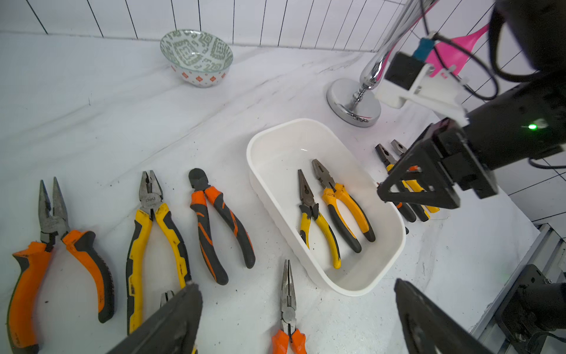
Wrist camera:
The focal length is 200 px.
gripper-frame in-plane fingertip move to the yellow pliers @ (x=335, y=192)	right by 7.4 centimetres, down by 9.1 centimetres
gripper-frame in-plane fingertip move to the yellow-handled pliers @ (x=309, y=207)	right by 2.7 centimetres, down by 9.7 centimetres
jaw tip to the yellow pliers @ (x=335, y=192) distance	26.5 centimetres
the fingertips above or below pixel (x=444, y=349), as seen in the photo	above
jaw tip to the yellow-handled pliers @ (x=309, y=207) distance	22.7 centimetres
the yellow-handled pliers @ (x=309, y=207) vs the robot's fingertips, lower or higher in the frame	higher
